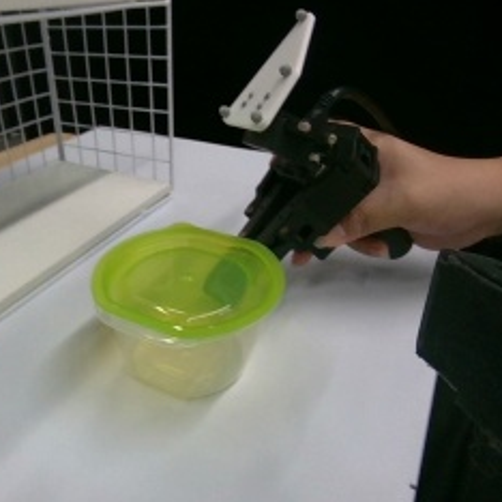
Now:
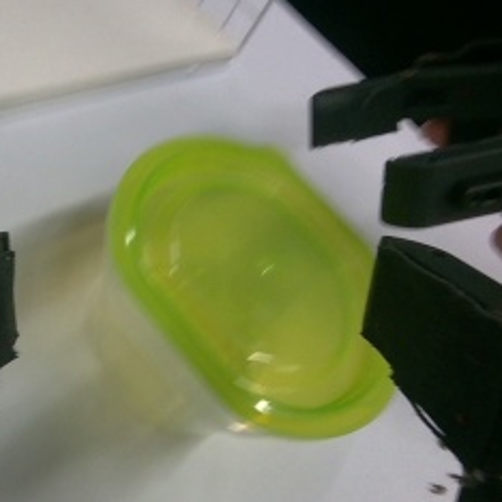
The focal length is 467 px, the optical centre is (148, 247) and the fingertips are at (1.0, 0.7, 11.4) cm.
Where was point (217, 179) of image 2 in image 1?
[149, 251]
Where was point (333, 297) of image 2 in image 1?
[236, 274]
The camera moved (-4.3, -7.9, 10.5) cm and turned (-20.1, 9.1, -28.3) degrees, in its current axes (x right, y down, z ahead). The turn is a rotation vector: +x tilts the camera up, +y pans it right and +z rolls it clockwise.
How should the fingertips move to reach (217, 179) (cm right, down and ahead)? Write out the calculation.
Same point in image 1: (149, 251)
Lens distortion: small
With the camera's turn undone = (149, 251) rotated by (20.1, -9.1, 28.3) degrees = (114, 67)
Shift in y = 67 − 179 = -112 px
Pixels from centre = 67 − 247 = -180 px
Depth = (focal length × move down − pixels from centre × move ahead) ÷ shift = (467 × (-7.9) − (-180) × 10.5) ÷ (-112) = (-3689.3 − (-1890)) ÷ (-112) = -1799.3 ÷ (-112) = 16.1 cm
Right of the camera = (x − centre x) × depth ÷ focal length = (217 − 148) × 16.1 ÷ 467 = 2.4 cm
Down from the camera = (y − centre y) × depth ÷ focal length = (179 − 247) × 16.1 ÷ 467 = -2.3 cm
From the fingertips = (right, down, depth) − fingertips = (2.4, -2.3, 16.1) − (1.0, 0.7, 11.4) = (1.4, -3.0, 4.7) cm
If I closed now, would that point be between the fingertips? no
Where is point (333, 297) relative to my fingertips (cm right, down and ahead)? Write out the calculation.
Same point in image 1: (236, 274)
Lens distortion: small
With the camera's turn undone = (236, 274) rotated by (20.1, -9.1, 28.3) degrees = (181, 135)
Shift in y = 135 − 297 = -162 px
Pixels from centre = 135 − 247 = -112 px
Depth = (focal length × move down − pixels from centre × move ahead) ÷ shift = (467 × (-7.9) − (-112) × 10.5) ÷ (-162) = (-3689.3 − (-1176)) ÷ (-162) = -2513.3 ÷ (-162) = 15.5 cm
Right of the camera = (x − centre x) × depth ÷ focal length = (333 − 148) × 15.5 ÷ 467 = 6.1 cm
Down from the camera = (y − centre y) × depth ÷ focal length = (297 − 247) × 15.5 ÷ 467 = 1.7 cm
From the fingertips = (right, down, depth) − fingertips = (6.1, 1.7, 15.5) − (1.0, 0.7, 11.4) = (5.1, 1.0, 4.1) cm
If I closed now, would that point be between the fingertips? no
